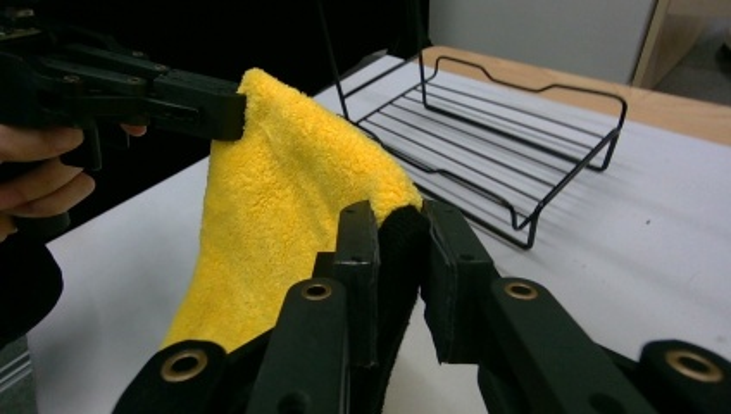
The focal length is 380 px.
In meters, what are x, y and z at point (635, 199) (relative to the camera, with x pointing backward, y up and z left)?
(-0.281, 0.006, -0.205)

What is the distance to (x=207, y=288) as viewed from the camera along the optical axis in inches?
7.85

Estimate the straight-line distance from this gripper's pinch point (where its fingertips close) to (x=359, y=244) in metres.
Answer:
0.036

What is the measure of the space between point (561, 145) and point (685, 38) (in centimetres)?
151.0

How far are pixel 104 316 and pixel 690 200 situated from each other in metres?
0.454

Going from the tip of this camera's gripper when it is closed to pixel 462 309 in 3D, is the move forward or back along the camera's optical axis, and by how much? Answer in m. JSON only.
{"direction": "back", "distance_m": 0.038}

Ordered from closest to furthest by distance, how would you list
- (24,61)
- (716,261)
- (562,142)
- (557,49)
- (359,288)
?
(359,288), (24,61), (716,261), (562,142), (557,49)

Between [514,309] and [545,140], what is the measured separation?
331 millimetres

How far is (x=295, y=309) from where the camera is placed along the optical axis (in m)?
0.063

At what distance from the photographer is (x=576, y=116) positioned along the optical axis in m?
0.367

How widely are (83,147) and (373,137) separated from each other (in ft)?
0.913

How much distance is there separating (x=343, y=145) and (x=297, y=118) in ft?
0.097

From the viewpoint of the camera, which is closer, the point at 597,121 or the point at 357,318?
the point at 357,318

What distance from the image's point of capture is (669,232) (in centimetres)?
25.6

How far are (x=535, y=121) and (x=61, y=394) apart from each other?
450 millimetres

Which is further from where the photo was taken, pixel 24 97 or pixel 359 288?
pixel 24 97

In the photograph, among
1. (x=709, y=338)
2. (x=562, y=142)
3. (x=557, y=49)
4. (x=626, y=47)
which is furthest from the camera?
(x=557, y=49)

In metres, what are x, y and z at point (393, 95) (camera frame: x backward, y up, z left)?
(-0.465, 0.138, -0.036)

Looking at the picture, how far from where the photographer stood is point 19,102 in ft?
0.482

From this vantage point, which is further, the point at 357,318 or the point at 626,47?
the point at 626,47

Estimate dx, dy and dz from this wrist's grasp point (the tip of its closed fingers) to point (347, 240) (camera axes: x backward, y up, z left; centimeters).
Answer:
(3.2, -0.1, 1.3)

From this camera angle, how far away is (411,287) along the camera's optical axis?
9.4 cm

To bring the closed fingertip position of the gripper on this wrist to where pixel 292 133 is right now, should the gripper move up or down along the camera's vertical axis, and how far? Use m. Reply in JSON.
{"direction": "up", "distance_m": 0.038}

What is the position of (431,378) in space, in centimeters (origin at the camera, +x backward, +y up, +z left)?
(-21.6, -9.9, -3.9)

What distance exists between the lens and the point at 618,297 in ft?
0.755

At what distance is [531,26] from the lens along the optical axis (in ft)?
4.552

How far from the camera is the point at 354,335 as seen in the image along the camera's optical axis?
0.243ft
